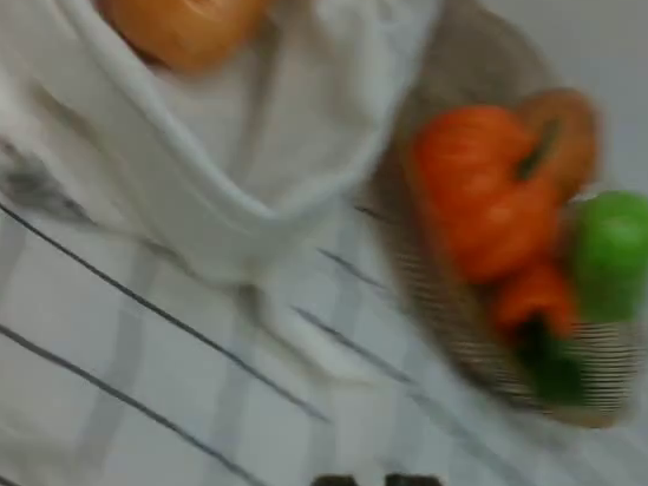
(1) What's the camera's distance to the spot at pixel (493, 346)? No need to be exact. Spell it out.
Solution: Four hundred sixty-one millimetres
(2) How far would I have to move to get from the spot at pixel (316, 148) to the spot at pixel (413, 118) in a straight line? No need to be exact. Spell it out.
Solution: One hundred seventy-six millimetres
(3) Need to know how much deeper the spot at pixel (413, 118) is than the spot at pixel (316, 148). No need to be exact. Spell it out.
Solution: One hundred sixty-eight millimetres
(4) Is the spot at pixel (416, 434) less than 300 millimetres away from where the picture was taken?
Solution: No
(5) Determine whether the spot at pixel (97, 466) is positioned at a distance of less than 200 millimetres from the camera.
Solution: No
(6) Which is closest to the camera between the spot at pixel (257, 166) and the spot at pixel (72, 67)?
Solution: The spot at pixel (72, 67)
